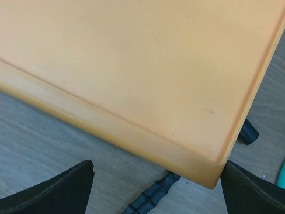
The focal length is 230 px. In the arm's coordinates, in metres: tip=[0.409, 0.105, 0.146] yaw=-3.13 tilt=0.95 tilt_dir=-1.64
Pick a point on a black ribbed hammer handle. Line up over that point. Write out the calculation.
Black ribbed hammer handle: pixel (143, 207)
Spot straight below the gripper: (155, 165)
Error right in the image ≈ -0.007 m
Error up in the image ≈ -0.054 m
Image right, in the arm's axes = (cos(yaw), sin(yaw)) = (cos(-3.13), sin(-3.13)) = (-1.000, -0.012)
Image up, in the arm's axes = (-sin(yaw), cos(yaw)) = (0.012, -1.000)
Move = error right × image right + error up × image up = -0.007 × (-1.000, -0.012) + (-0.054) × (0.012, -1.000) = (0.006, 0.054) m
Target = tip + move = (0.409, 0.105) + (0.006, 0.054) = (0.415, 0.159) m
Distance to move = √(0.006² + 0.054²) = 0.054 m
Lined up before the move (within 0.02 m)? 0.054 ≥ 0.02, so no
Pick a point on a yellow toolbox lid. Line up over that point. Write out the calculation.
Yellow toolbox lid: pixel (123, 64)
Spot straight below the gripper: (155, 165)
Error right in the image ≈ -0.019 m
Error up in the image ≈ 0.060 m
Image right, in the arm's axes = (cos(yaw), sin(yaw)) = (cos(-3.13), sin(-3.13)) = (-1.000, -0.012)
Image up, in the arm's axes = (-sin(yaw), cos(yaw)) = (0.012, -1.000)
Move = error right × image right + error up × image up = -0.019 × (-1.000, -0.012) + 0.060 × (0.012, -1.000) = (0.020, -0.060) m
Target = tip + move = (0.409, 0.105) + (0.020, -0.060) = (0.429, 0.045) m
Distance to move = √(0.020² + (-0.060)²) = 0.063 m
Lined up before the move (within 0.02 m)? 0.063 ≥ 0.02, so no
